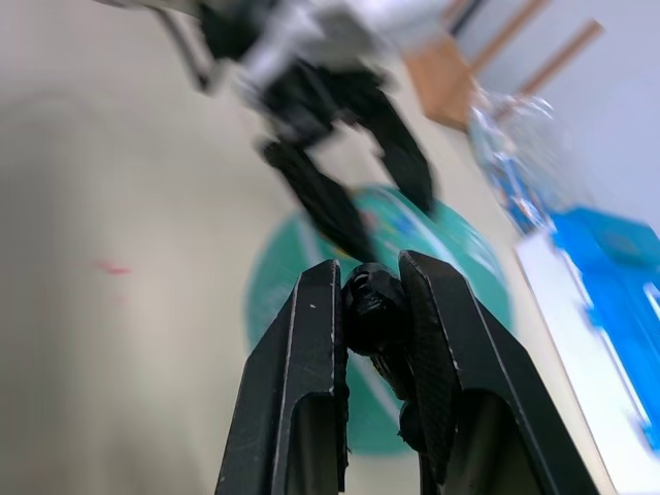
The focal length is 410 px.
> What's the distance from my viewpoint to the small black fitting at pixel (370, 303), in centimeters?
8.3
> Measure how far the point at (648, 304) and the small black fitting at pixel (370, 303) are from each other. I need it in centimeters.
55.9
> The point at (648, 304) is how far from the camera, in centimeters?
48.7
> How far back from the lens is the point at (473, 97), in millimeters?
660
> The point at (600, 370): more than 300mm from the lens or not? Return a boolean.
true
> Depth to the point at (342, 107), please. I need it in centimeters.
20.0
